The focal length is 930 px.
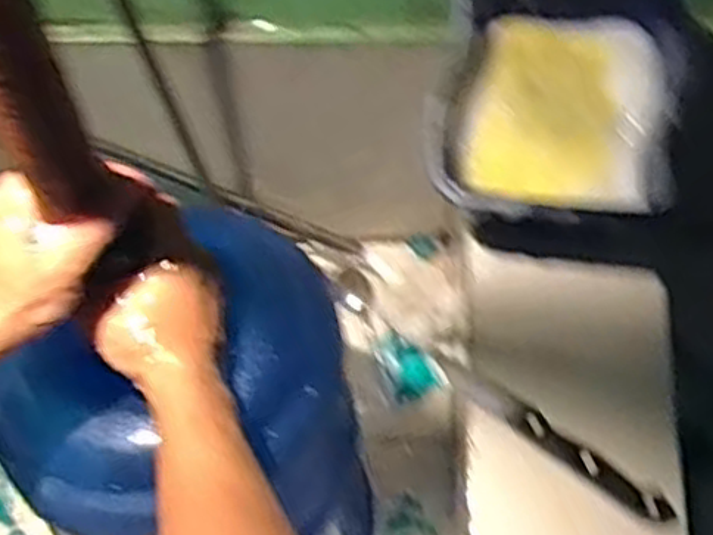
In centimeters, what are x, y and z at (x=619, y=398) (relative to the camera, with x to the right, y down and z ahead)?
(17.1, 8.5, 60.4)

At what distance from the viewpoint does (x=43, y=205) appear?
49.1 cm

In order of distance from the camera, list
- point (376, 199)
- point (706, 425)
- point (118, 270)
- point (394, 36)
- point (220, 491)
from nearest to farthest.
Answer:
point (220, 491) < point (118, 270) < point (394, 36) < point (706, 425) < point (376, 199)

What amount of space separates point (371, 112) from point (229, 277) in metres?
0.479

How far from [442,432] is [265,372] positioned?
409 millimetres

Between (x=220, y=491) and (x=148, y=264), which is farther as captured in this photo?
(x=148, y=264)

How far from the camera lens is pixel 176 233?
54.4cm

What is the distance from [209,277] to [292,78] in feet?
1.532

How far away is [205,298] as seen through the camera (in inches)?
21.77

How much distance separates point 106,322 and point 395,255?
527mm

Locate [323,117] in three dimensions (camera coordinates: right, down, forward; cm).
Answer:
(-3.7, -16.6, 102.7)

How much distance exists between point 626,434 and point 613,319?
3.08 inches

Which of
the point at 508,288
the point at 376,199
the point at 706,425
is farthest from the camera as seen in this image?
the point at 376,199

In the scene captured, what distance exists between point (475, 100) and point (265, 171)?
0.446 metres

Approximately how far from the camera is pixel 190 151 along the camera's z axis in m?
0.957

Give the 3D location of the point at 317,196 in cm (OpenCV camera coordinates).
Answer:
(-4.6, -8.3, 110.1)

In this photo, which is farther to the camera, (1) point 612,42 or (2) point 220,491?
(1) point 612,42

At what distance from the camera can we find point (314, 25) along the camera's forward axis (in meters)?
0.778

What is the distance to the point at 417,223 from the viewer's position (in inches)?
43.87

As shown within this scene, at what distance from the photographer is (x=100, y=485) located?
1.877 feet

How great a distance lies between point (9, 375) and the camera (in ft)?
2.019

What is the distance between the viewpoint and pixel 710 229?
39.37 inches

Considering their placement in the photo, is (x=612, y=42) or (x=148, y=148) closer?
(x=612, y=42)
